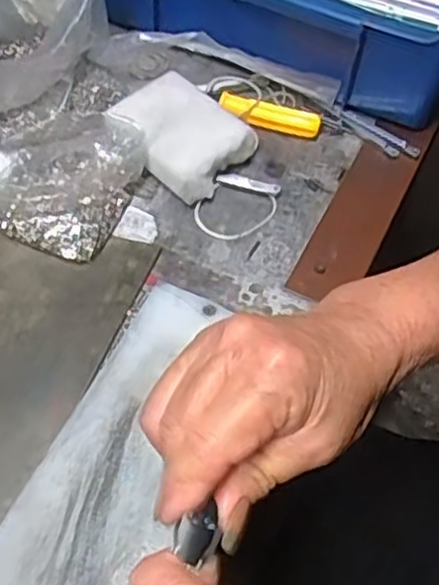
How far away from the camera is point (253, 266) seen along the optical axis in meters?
0.412

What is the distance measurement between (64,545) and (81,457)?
0.137ft

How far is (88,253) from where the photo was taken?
0.404 m

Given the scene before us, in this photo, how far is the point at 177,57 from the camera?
1.632 feet

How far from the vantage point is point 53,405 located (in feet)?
1.159

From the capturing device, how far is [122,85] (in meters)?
0.480

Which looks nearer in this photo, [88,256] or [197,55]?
[88,256]

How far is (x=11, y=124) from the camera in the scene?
0.449 meters

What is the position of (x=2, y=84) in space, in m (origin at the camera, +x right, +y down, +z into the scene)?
(-0.134, -0.128, 0.431)

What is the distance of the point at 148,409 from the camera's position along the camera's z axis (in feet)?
0.875

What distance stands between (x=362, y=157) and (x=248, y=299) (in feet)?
0.452

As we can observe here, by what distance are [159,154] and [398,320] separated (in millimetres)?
204

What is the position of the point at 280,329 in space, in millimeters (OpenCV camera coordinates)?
(22, 13, 251)

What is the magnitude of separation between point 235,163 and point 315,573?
0.265m

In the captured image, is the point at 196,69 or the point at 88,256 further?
the point at 196,69

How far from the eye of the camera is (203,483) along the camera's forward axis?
0.237m

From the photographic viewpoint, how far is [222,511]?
246 millimetres

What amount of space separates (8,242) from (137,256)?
7.7cm

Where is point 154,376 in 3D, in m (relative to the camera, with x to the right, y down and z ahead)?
(-0.034, 0.044, 0.360)

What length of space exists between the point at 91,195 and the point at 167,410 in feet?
0.666
